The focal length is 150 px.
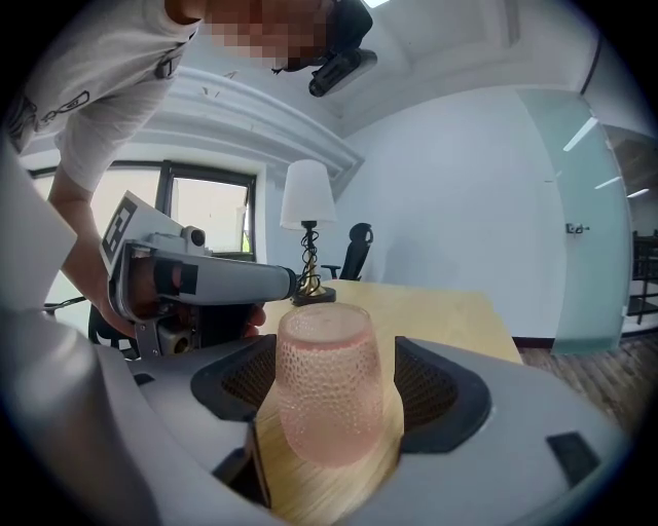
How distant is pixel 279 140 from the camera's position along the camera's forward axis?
48.40 inches

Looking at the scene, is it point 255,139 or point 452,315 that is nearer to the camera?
point 452,315

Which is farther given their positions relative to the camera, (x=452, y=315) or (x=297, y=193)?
(x=297, y=193)

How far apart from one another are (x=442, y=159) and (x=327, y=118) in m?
1.674

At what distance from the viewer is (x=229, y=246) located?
1489 millimetres

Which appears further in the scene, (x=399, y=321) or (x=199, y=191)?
(x=199, y=191)

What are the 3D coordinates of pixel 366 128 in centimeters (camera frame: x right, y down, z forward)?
(46.3, -168.8, 157.7)

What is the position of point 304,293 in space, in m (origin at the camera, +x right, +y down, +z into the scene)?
(-0.064, 0.079, 0.391)

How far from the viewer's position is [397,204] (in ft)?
4.718

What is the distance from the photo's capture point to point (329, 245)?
1955 millimetres

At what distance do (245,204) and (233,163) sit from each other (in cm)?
45.2

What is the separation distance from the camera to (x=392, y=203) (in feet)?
4.837

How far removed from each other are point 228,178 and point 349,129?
5.520ft

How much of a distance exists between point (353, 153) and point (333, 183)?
1.718ft

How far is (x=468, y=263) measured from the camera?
1.037m

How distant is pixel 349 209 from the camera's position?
6.055 feet

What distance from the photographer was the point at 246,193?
1.482 metres
